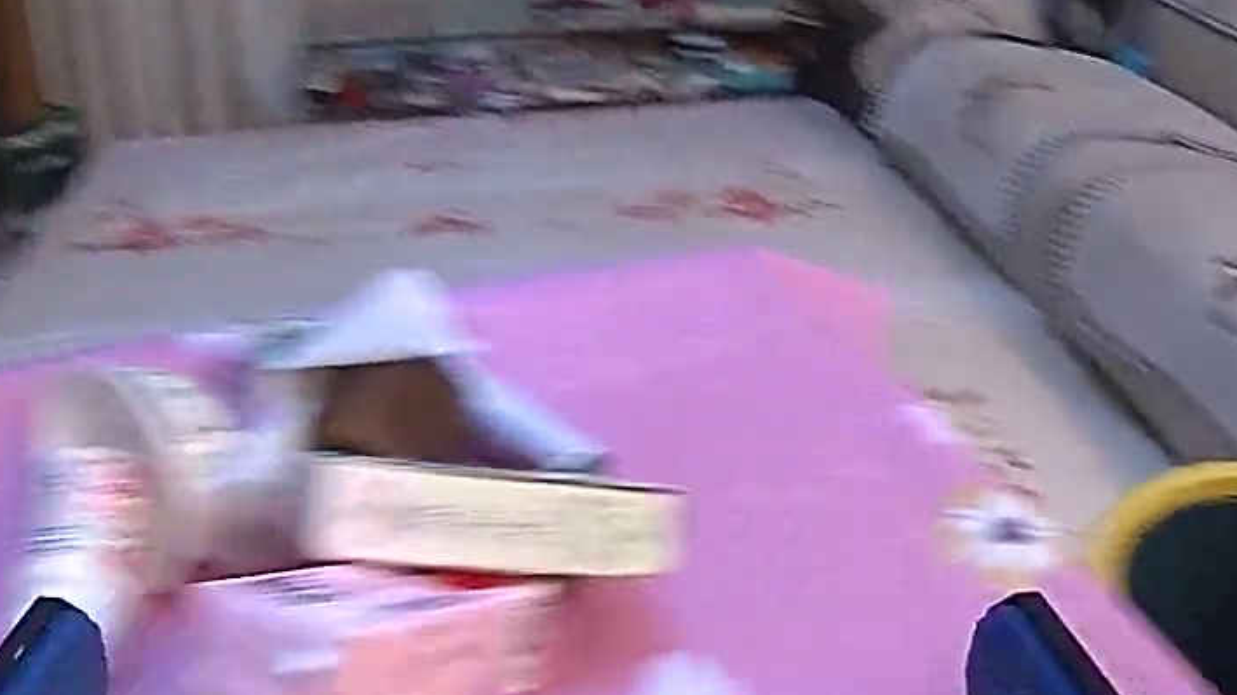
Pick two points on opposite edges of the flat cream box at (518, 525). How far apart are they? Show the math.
Actual size: about 12.6 cm
Edge pixels: (303, 507), (684, 539)
Apparent size = sqrt((684 - 303)^2 + (539 - 507)^2) = 382 px
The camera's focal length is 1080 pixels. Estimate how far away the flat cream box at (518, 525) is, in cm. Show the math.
Depth = focal length * actual size / apparent size = 1080 * 12.6 / 382 = 35.6 cm
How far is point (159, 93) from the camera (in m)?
2.806
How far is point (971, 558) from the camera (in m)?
0.394
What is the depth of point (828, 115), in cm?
243.1
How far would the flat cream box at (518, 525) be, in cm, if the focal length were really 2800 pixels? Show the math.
Depth = focal length * actual size / apparent size = 2800 * 12.6 / 382 = 92.4 cm
